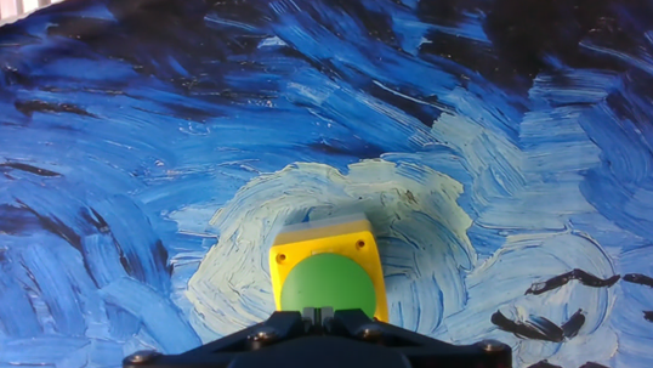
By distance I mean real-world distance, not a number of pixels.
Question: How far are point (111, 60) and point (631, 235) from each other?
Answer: Roughly 40 centimeters

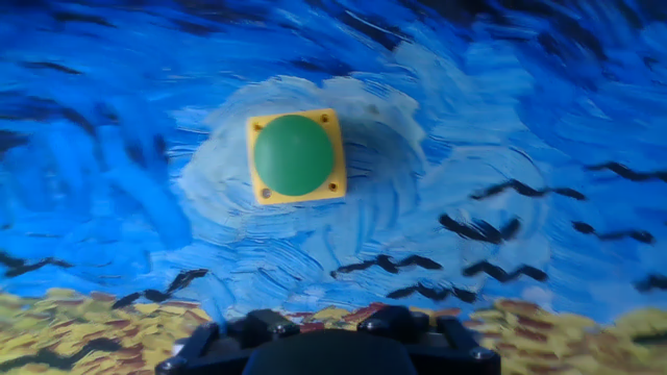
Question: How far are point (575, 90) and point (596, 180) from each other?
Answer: Roughly 8 centimeters

